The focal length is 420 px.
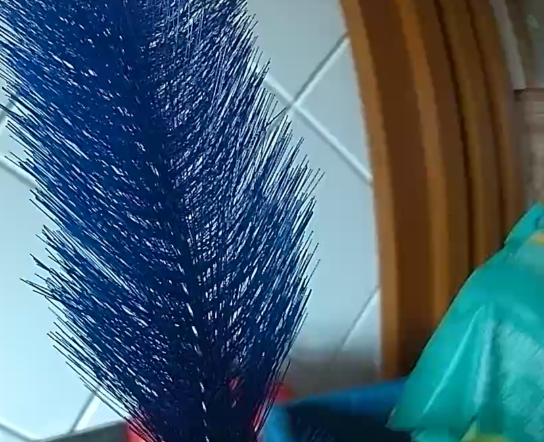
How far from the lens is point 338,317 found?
90.4 centimetres

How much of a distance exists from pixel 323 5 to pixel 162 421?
974 millimetres

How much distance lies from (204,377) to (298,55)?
0.856 metres

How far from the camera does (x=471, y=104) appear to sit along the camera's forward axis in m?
0.887

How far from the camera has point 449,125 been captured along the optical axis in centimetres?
84.5

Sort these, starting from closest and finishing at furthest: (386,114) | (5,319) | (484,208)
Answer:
(5,319) < (386,114) < (484,208)

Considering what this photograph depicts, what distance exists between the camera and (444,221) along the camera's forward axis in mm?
854

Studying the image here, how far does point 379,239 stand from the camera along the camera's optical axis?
873 mm

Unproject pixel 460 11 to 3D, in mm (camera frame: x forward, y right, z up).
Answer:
(884, 478, 553)

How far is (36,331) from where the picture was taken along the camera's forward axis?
2.042 ft

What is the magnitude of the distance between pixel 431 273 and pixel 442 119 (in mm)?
338

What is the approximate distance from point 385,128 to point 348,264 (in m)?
0.308

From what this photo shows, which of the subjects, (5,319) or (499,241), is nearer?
(5,319)

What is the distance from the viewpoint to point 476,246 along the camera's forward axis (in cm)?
92.5

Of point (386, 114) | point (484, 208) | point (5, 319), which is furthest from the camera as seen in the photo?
point (484, 208)

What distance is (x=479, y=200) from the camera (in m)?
0.909

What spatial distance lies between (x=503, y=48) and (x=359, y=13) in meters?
0.490

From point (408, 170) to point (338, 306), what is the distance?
0.335m

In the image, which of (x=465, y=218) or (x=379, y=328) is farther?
(x=379, y=328)

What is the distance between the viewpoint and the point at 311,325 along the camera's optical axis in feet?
2.872

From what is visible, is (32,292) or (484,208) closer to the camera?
(32,292)

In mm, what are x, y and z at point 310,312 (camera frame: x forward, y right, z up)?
(873, 83, -192)

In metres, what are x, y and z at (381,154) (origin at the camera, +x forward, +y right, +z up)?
(0.828, 0.223, 0.142)
